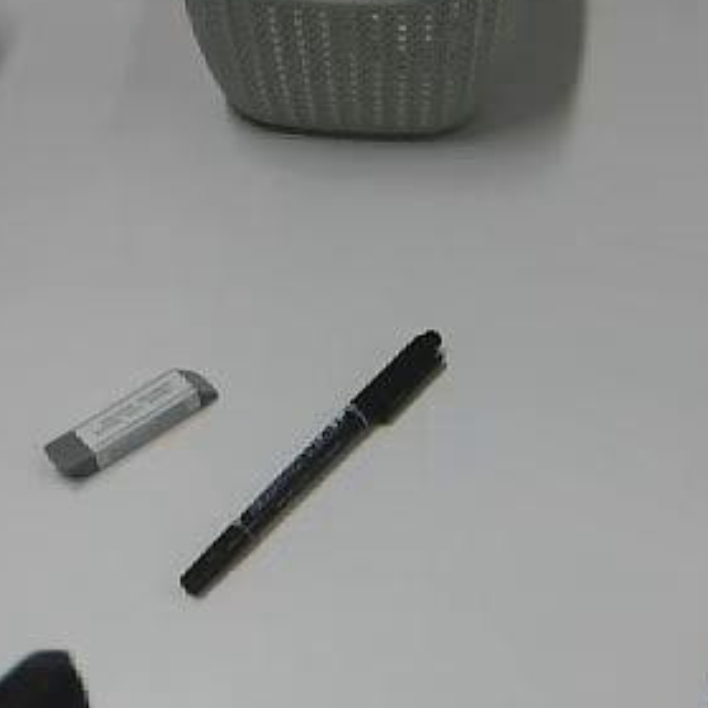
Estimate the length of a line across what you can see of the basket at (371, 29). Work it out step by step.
True size: about 13.0 cm
Edges: (194, 29), (511, 29)
Apparent size = 511 - 194 = 317 px
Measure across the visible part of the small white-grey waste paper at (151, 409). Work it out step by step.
True size: about 6.2 cm
Edges: (56, 468), (203, 378)
Apparent size = sqrt((203 - 56)^2 + (468 - 378)^2) = 172 px
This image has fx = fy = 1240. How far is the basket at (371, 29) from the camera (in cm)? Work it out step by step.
Distance = focal length * true size / apparent size = 1240 * 13.0 / 317 = 50.9 cm
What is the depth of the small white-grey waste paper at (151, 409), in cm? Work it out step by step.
Distance = focal length * true size / apparent size = 1240 * 6.2 / 172 = 44.7 cm
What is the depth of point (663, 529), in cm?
42.8
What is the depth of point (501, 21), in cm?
50.5
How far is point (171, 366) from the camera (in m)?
0.472
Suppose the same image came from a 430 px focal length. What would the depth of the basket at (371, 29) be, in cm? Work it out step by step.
Distance = focal length * true size / apparent size = 430 * 13.0 / 317 = 17.6 cm
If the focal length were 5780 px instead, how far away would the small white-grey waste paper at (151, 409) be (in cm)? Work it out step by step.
Distance = focal length * true size / apparent size = 5780 * 6.2 / 172 = 208.3 cm
